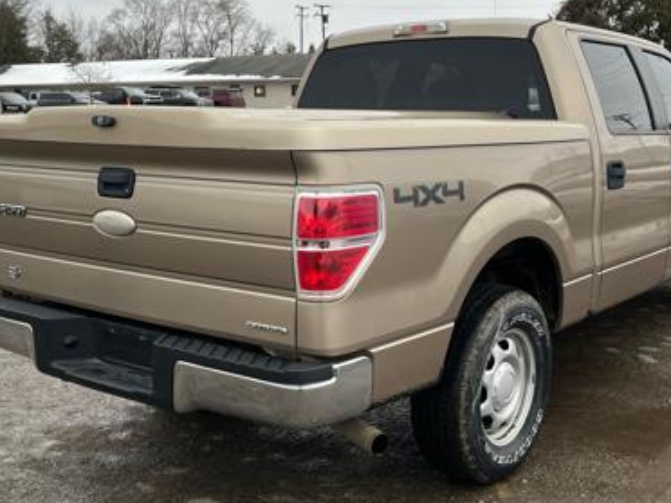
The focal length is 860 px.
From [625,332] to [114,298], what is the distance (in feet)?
12.5

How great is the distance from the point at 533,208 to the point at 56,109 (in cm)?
194

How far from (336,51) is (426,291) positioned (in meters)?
2.41

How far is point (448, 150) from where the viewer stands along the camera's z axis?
3062 mm

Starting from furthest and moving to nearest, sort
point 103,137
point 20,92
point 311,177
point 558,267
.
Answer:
point 20,92 > point 558,267 > point 103,137 > point 311,177

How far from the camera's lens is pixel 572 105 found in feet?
13.1

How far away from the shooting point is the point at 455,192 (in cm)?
309

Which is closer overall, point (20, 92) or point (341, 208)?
point (341, 208)

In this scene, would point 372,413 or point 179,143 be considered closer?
point 179,143

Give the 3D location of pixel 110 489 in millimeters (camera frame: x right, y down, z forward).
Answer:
(-928, 986, 3628)

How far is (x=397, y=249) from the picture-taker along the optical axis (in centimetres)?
286

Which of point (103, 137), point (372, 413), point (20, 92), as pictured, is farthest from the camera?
point (20, 92)

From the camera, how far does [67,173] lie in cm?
337

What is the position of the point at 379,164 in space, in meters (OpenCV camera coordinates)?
(0.14, -0.28, 2.78)

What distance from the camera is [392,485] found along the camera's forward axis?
3.59m

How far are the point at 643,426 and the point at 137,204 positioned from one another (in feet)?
8.72

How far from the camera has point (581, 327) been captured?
5.94 m

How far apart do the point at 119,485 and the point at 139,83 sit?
224 ft

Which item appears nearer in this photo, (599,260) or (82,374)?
(82,374)

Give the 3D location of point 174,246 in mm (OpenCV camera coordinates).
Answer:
(-558, -20, 3007)

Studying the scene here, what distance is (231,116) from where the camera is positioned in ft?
9.60

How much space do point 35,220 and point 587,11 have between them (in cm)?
4354

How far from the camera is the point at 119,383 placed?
10.4 ft
